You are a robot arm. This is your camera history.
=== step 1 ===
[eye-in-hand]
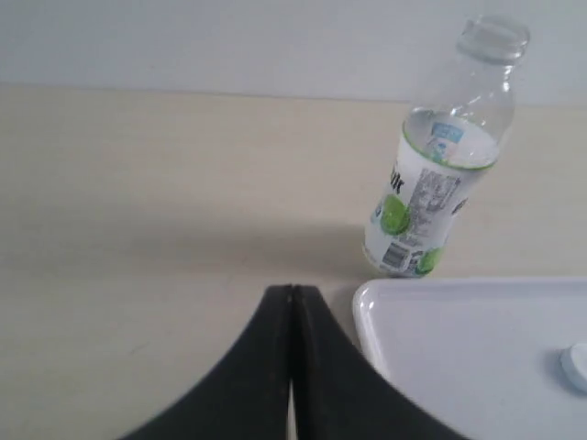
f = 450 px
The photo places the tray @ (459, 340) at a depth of 0.362 m.
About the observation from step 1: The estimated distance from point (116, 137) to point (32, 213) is 0.128 m.
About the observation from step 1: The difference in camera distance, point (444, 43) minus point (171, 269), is 0.196 m.
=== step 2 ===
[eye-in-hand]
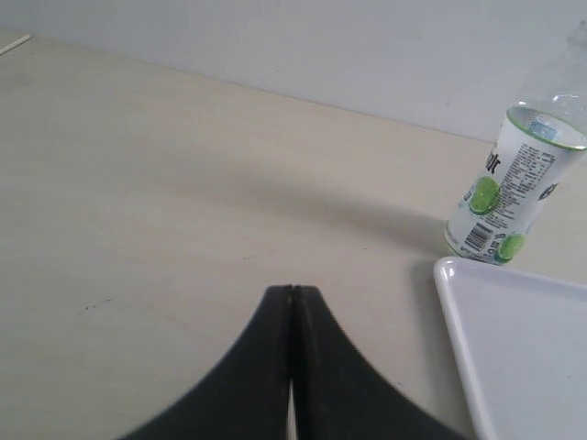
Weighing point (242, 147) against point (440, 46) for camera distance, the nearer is point (242, 147).
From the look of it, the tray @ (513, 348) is 0.357 m from the camera.
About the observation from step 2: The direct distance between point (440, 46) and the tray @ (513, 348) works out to 0.405 m.
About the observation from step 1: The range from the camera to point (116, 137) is 0.491 m.
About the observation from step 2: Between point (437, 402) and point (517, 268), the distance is 0.201 m.
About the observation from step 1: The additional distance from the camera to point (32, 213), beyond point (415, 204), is 0.055 m.
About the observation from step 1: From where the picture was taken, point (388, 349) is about 0.347 m away.
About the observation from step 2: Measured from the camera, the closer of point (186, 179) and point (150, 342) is point (150, 342).
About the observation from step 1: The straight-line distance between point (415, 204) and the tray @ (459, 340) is 0.117 m.
